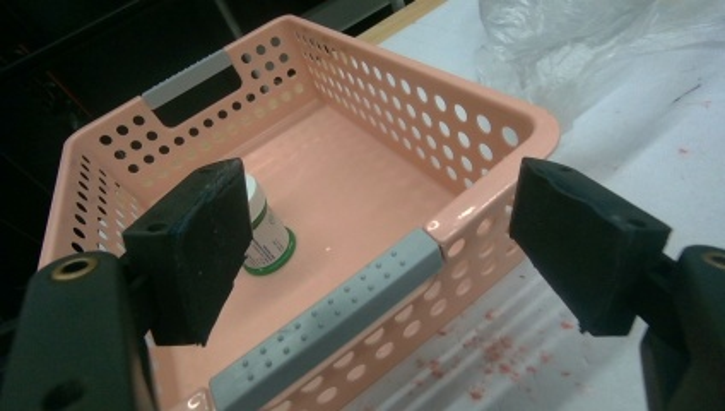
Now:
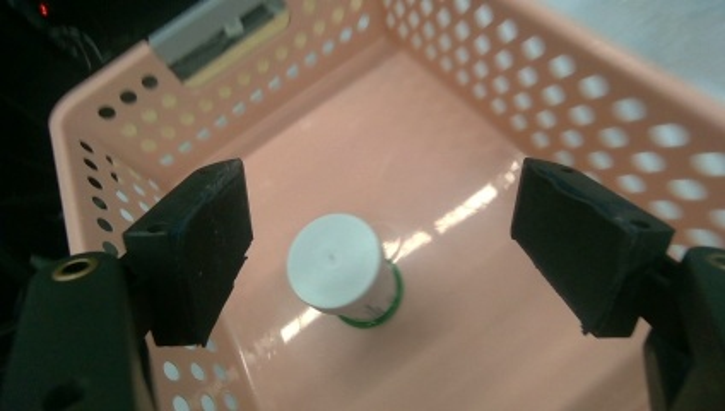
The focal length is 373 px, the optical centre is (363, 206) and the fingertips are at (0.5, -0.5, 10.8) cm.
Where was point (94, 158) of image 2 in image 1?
[89, 174]
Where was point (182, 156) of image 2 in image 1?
[159, 180]
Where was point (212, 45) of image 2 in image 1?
[185, 99]
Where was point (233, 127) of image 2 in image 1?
[199, 159]
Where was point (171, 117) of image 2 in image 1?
[153, 148]
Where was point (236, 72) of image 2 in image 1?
[203, 118]
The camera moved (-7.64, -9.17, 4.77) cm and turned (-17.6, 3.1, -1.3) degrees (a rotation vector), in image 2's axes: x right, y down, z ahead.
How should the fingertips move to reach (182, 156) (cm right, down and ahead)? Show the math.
Same point in image 1: (159, 180)
Lens distortion: small
Corrected for the turn = (159, 180) rotated by (17.6, -3.1, 1.3) degrees = (117, 50)
Parallax in y = 50 - 156 = -106 px
Pixels from centre = 50 - 206 = -156 px
Depth = (focal length * move down - pixels from centre * move ahead) / parallax = (373 * (-9.17) - (-156) * 4.77) / (-106) = (-3420.41 - (-744.12)) / (-106) = -2676.29 / (-106) = 25.2 cm
Right of the camera = (x - centre x) * depth / focal length = (182 - 363) * 25.2 / 373 = -12.2 cm
Down from the camera = (y - centre y) * depth / focal length = (156 - 206) * 25.2 / 373 = -3.4 cm
From the fingertips = (right, down, depth) - fingertips = (-12.2, -3.4, 25.2) - (0.5, -0.5, 10.8) = (-12.7, -2.9, 14.4) cm
Between the fingers? no
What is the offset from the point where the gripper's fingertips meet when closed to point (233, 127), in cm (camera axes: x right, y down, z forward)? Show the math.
Same point in image 1: (199, 159)
Lens distortion: small
Corrected for the turn = (199, 159) rotated by (17.6, -3.1, 1.3) degrees = (160, 26)
Parallax in y = 26 - 127 = -101 px
Pixels from centre = 26 - 206 = -180 px
Depth = (focal length * move down - pixels from centre * move ahead) / parallax = (373 * (-9.17) - (-180) * 4.77) / (-101) = (-3420.41 - (-858.6)) / (-101) = -2561.81 / (-101) = 25.4 cm
Right of the camera = (x - centre x) * depth / focal length = (233 - 363) * 25.4 / 373 = -8.9 cm
Down from the camera = (y - centre y) * depth / focal length = (127 - 206) * 25.4 / 373 = -5.4 cm
From the fingertips = (right, down, depth) - fingertips = (-8.9, -5.4, 25.4) - (0.5, -0.5, 10.8) = (-9.4, -4.9, 14.6) cm
Between the fingers? no
